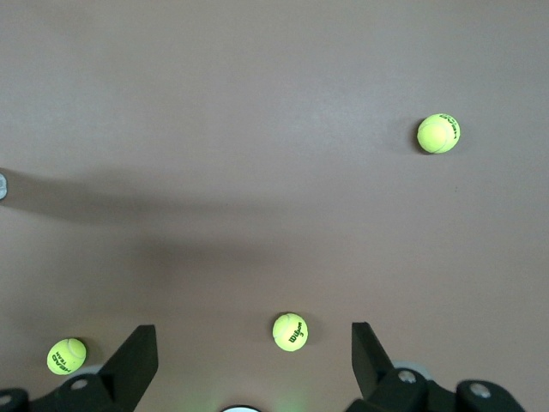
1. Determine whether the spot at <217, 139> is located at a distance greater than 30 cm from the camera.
yep
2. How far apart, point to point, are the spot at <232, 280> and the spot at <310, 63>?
43.7 cm
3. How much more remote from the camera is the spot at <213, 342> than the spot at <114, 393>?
57.5 cm
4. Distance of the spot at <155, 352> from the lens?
16.0 cm
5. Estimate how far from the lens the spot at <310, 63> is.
59.3 cm
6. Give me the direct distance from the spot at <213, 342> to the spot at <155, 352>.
57.4 cm
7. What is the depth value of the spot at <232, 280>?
66.6 cm
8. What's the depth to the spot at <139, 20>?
59.6 cm
